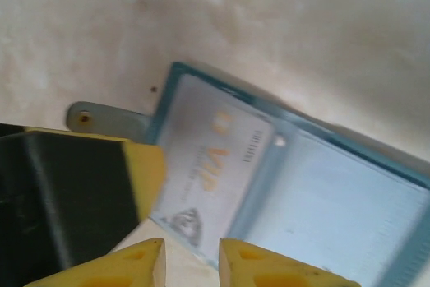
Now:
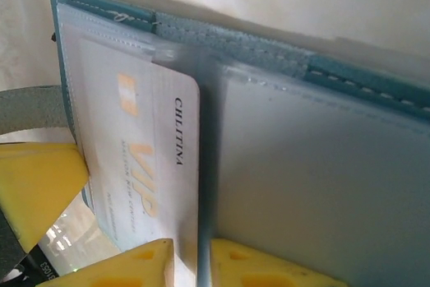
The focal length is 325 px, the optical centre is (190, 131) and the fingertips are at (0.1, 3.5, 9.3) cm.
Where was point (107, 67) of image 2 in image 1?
[210, 106]
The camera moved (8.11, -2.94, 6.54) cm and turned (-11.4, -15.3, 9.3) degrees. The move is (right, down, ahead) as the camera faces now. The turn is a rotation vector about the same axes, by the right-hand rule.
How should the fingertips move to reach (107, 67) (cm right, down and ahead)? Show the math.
In image 1: (210, 106)
Lens distortion: small
With the camera's turn undone = (210, 106) rotated by (11.4, 15.3, -9.3) degrees = (293, 25)
Parallax in x = 293 - 107 = 186 px
Pixels from centre = 293 - 190 = 103 px
Depth = (focal length · move right - pixels from centre · move ahead) / parallax = (325 · 8.11 - 103 · 6.54) / 186 = (2635.75 - 673.62) / 186 = 1962.13 / 186 = 10.5 cm
Right of the camera = (x - centre x) · depth / focal length = (107 - 190) · 10.5 / 325 = -2.7 cm
Down from the camera = (y - centre y) · depth / focal length = (67 - 131) · 10.5 / 325 = -2.1 cm
From the fingertips = (right, down, depth) - fingertips = (-2.7, -2.1, 10.5) - (0.1, 3.5, 9.3) = (-2.8, -5.6, 1.2) cm
Between the fingers? no
